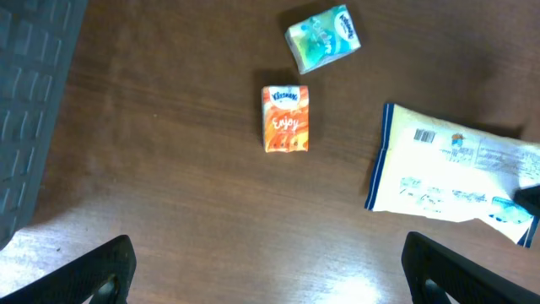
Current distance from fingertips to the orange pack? 23.2 cm
